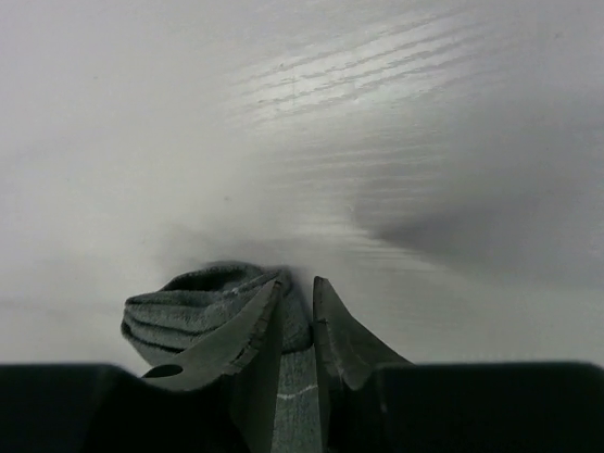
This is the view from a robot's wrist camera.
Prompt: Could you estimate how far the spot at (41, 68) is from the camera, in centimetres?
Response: 21.2 cm

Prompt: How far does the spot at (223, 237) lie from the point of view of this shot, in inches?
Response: 7.8 in

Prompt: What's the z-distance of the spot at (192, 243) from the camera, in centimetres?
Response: 21.1 cm

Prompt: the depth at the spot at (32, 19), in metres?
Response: 0.202 m

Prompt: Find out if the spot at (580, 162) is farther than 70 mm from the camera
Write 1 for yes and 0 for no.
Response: 1

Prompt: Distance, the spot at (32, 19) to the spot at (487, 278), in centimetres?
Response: 22.8 cm

